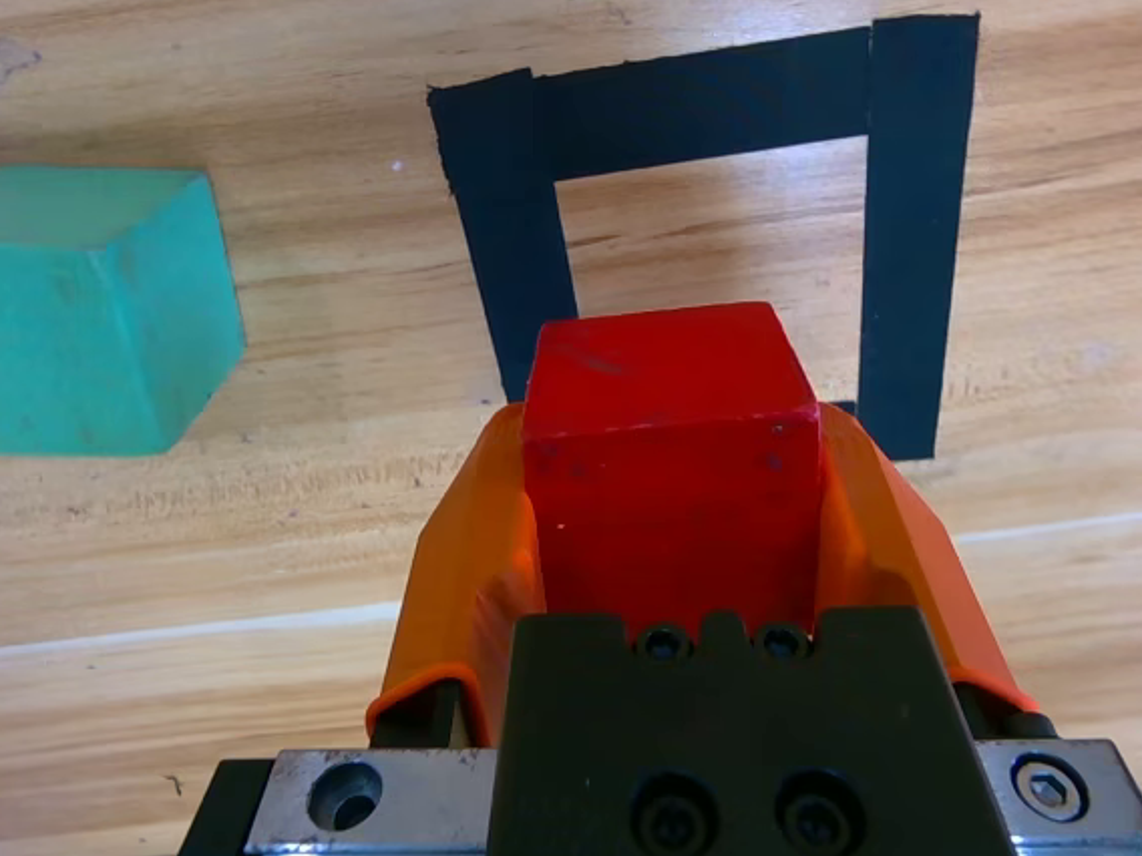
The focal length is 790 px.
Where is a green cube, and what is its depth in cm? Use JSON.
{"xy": [109, 318], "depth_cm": 12.5}
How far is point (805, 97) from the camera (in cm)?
15.0
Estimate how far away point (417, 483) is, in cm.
19.5
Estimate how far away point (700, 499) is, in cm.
11.4
